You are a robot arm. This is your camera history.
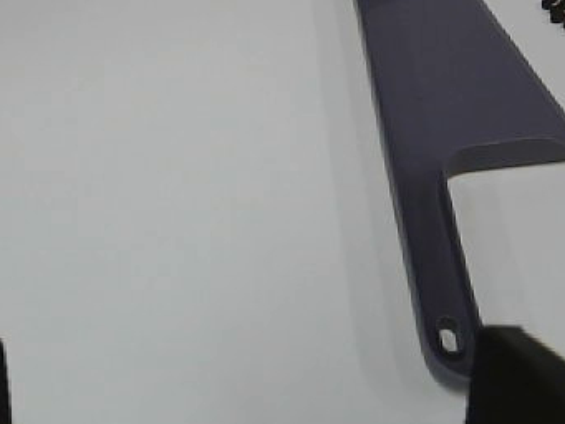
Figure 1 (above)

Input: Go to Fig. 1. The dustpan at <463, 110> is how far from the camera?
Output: Around 20 inches.
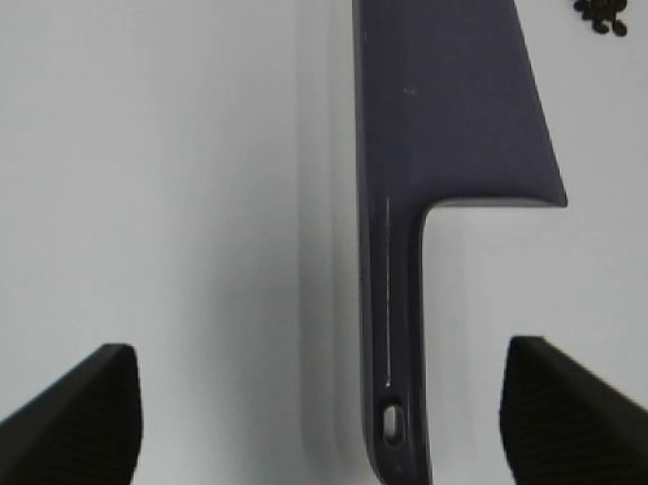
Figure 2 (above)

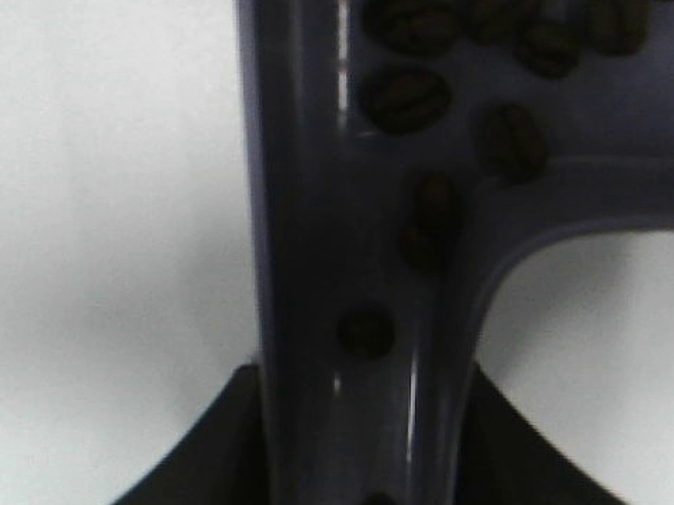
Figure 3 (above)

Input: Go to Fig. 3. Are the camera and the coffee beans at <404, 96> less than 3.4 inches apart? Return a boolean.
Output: False
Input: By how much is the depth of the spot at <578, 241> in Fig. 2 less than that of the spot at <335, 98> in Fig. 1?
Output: 6 inches.
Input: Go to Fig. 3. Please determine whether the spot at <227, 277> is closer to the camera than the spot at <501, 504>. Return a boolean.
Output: False
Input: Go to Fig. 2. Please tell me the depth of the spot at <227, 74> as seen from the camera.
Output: Around 14 inches.
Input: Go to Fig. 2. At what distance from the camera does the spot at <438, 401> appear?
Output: Around 13 inches.
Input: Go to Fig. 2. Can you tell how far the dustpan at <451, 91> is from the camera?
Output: Around 14 inches.
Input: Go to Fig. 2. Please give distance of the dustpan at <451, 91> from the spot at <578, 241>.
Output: Around 4 inches.
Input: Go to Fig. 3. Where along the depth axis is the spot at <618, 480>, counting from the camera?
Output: Around 5 inches.
